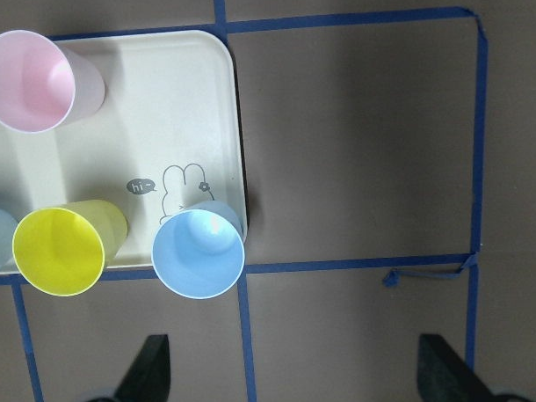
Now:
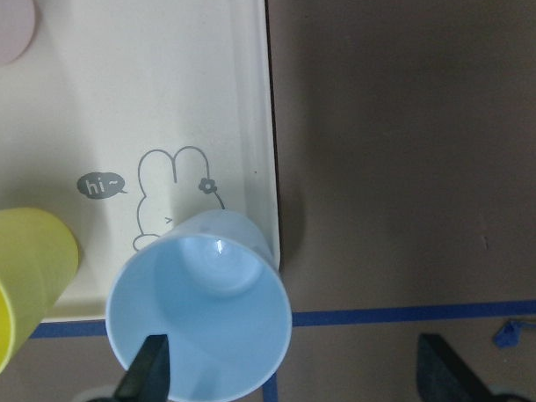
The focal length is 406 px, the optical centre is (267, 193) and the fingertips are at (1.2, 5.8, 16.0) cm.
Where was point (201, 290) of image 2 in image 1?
[201, 250]
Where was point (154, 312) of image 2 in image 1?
[174, 258]
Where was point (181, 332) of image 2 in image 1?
[190, 270]
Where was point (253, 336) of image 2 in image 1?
[229, 267]
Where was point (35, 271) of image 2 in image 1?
[110, 231]
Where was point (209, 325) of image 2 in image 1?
[206, 267]
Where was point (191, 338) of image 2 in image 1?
[196, 273]
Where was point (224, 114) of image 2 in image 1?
[213, 144]
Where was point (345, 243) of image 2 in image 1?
[288, 221]
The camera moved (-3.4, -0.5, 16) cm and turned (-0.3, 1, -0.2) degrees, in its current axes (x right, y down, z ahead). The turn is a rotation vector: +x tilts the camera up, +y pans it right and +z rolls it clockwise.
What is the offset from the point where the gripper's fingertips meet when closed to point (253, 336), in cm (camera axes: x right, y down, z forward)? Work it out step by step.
Same point in image 1: (229, 267)
Lens distortion: small
Without the rotation = (229, 267) rotated by (0.3, -1, 0.2) degrees = (222, 265)
Disparity in y = 265 - 336 = -71 px
Pixels from centre = 265 - 193 = 72 px
Depth = (focal length * move down - pixels from centre * move ahead) / disparity = (406 * (-0.5) - 72 * 16) / (-71) = (-203 - 1152) / (-71) = -1355 / (-71) = 19.1 cm
Right of the camera = (x - centre x) * depth / focal length = (253 - 267) * 19.1 / 406 = -0.7 cm
Down from the camera = (y - centre y) * depth / focal length = (336 - 193) * 19.1 / 406 = 6.7 cm
From the fingertips = (right, down, depth) - fingertips = (-0.7, 6.7, 19.1) - (1.2, 5.8, 16.0) = (-1.9, 0.9, 3.1) cm
Would closing now pinch that exact spot? no
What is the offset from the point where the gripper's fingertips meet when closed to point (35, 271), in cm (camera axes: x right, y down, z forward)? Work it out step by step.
Same point in image 1: (110, 231)
Lens distortion: small
Without the rotation = (110, 231) rotated by (0.3, -1, 0.2) degrees = (102, 229)
Disparity in x = 102 - 35 = 67 px
Pixels from centre = 102 - 267 = -165 px
Depth = (focal length * move right - pixels from centre * move ahead) / disparity = (406 * (-3.4) - (-165) * 16) / 67 = (-1380.4 - (-2640)) / 67 = 1259.6 / 67 = 18.8 cm
Right of the camera = (x - centre x) * depth / focal length = (35 - 267) * 18.8 / 406 = -10.7 cm
Down from the camera = (y - centre y) * depth / focal length = (271 - 193) * 18.8 / 406 = 3.6 cm
From the fingertips = (right, down, depth) - fingertips = (-10.7, 3.6, 18.8) - (1.2, 5.8, 16.0) = (-11.9, -2.2, 2.8) cm
Would closing now pinch that exact spot? no
